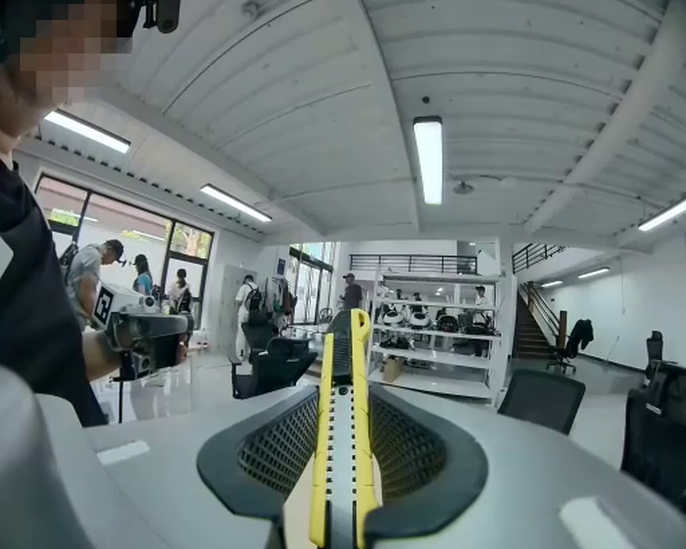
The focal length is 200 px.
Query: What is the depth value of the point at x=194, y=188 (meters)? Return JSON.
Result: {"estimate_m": 2.81}
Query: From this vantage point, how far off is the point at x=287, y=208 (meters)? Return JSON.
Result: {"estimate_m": 3.22}
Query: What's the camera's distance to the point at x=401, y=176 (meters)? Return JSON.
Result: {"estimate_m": 2.31}
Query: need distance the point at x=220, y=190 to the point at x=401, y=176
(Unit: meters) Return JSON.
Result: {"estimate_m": 2.24}
